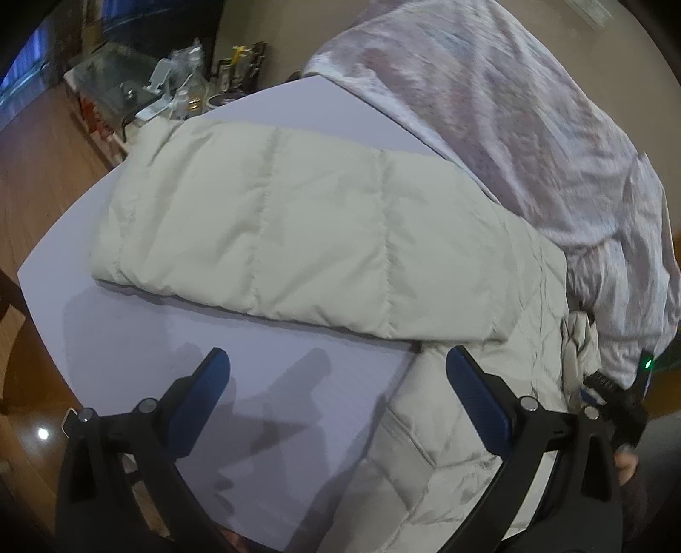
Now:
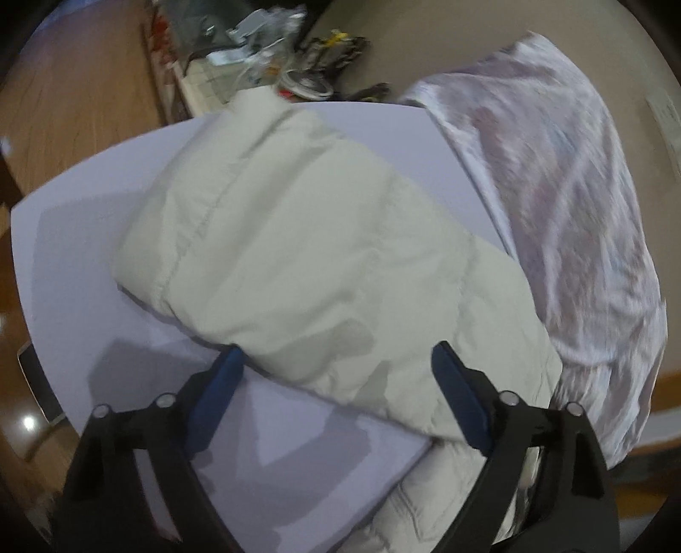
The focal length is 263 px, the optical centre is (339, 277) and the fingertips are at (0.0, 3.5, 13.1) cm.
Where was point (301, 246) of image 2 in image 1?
[200, 203]
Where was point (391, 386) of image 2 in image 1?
[318, 291]
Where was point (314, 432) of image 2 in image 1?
[271, 363]
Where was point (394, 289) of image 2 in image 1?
[294, 211]
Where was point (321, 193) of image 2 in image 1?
[209, 165]
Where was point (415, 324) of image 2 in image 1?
[326, 233]
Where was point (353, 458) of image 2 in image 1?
[318, 379]
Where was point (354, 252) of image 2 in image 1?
[243, 194]
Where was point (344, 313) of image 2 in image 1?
[250, 240]
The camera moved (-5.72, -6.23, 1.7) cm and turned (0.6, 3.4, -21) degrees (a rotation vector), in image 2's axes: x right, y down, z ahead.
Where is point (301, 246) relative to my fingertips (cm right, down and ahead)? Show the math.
Same point in image 1: (200, 203)
Lens distortion: too large to triangulate
Estimated depth ≈ 12.8 cm
Right of the camera = (x − centre x) × depth / focal length = (301 − 339) × 12.8 / 263 = -1.8 cm
Down from the camera = (y − centre y) × depth / focal length = (246 − 277) × 12.8 / 263 = -1.5 cm
From the fingertips = (right, down, depth) − fingertips = (-1.8, -1.5, 12.8) − (0.0, 3.5, 13.1) = (-1.8, -5.0, -0.3) cm
Would closing now pinch that exact spot? no
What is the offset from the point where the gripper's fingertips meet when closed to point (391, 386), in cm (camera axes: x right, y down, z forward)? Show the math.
Same point in image 1: (318, 291)
Lens distortion: too large to triangulate
Estimated depth ≈ 14.6 cm
Right of the camera ≈ 3.1 cm
Down from the camera ≈ 6.6 cm
From the fingertips = (right, down, depth) − fingertips = (3.1, 6.6, 14.6) − (0.0, 3.5, 13.1) = (3.1, 3.1, 1.5) cm
Would closing now pinch that exact spot? no
